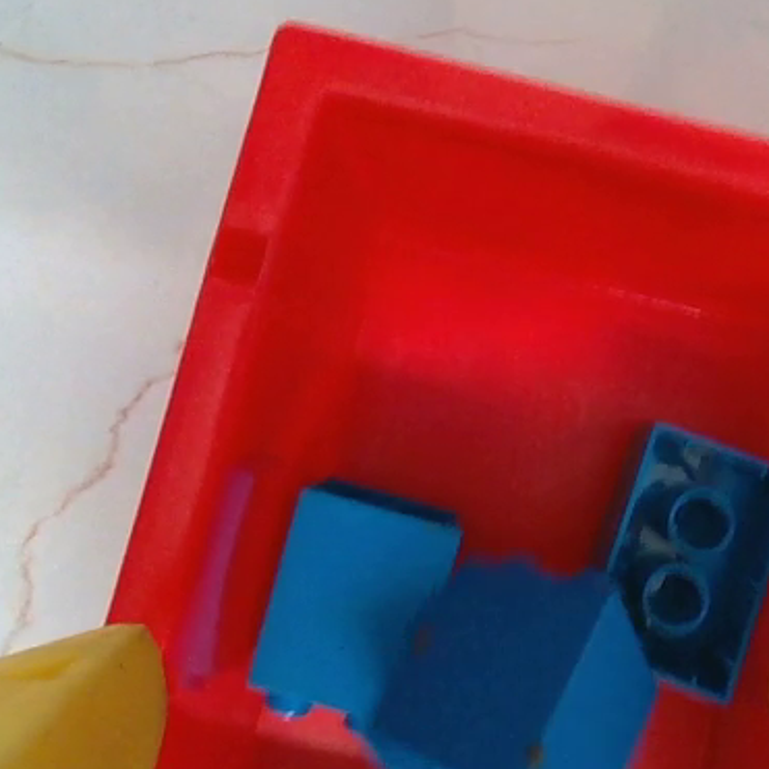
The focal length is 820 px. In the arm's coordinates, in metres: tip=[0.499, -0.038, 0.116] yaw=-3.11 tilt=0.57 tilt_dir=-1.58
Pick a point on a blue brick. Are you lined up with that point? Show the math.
Blue brick: at (519, 697)
Where the gripper would land: (459, 595)
Gap right in the image ≈ 0.010 m
Gap up in the image ≈ -0.013 m
Image right, in the arm's axes = (cos(yaw), sin(yaw)) = (cos(-3.11), sin(-3.11)) = (-1.000, -0.032)
Image up, in the arm's axes = (-sin(yaw), cos(yaw)) = (0.032, -1.000)
Move = gap right * image right + gap up * image up = 0.010 * (-1.000, -0.032) + (-0.013) * (0.032, -1.000) = (-0.010, 0.013) m
Target = tip + move = (0.499, -0.038) + (-0.010, 0.013) = (0.489, -0.025) m
Distance to move = sqrt((-0.010)^2 + 0.013^2) = 0.016 m
Lined up (within 0.02 m)? 0.016 < 0.02, so yes
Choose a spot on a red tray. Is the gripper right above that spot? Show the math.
Red tray: at (477, 272)
Where the gripper would land: (459, 595)
Gap right in the image ≈ 0.006 m
Gap up in the image ≈ 0.067 m
Image right, in the arm's axes = (cos(yaw), sin(yaw)) = (cos(-3.11), sin(-3.11)) = (-1.000, -0.032)
Image up, in the arm's axes = (-sin(yaw), cos(yaw)) = (0.032, -1.000)
Move = gap right * image right + gap up * image up = 0.006 * (-1.000, -0.032) + 0.067 * (0.032, -1.000) = (-0.004, -0.067) m
Target = tip + move = (0.499, -0.038) + (-0.004, -0.067) = (0.495, -0.105) m
Distance to move = sqrt((-0.004)^2 + (-0.067)^2) = 0.067 m
Lined up (within 0.02 m)? 0.067 >= 0.02, so no
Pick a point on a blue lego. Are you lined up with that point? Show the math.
Blue lego: at (693, 542)
Where the gripper would land: (459, 595)
Gap right in the image ≈ 0.047 m
Gap up in the image ≈ 0.008 m
Image right, in the arm's axes = (cos(yaw), sin(yaw)) = (cos(-3.11), sin(-3.11)) = (-1.000, -0.032)
Image up, in the arm's axes = (-sin(yaw), cos(yaw)) = (0.032, -1.000)
Move = gap right * image right + gap up * image up = 0.047 * (-1.000, -0.032) + 0.008 * (0.032, -1.000) = (-0.047, -0.010) m
Target = tip + move = (0.499, -0.038) + (-0.047, -0.010) = (0.452, -0.048) m
Distance to move = sqrt((-0.047)^2 + (-0.010)^2) = 0.048 m
Lined up (within 0.02 m)? 0.048 >= 0.02, so no
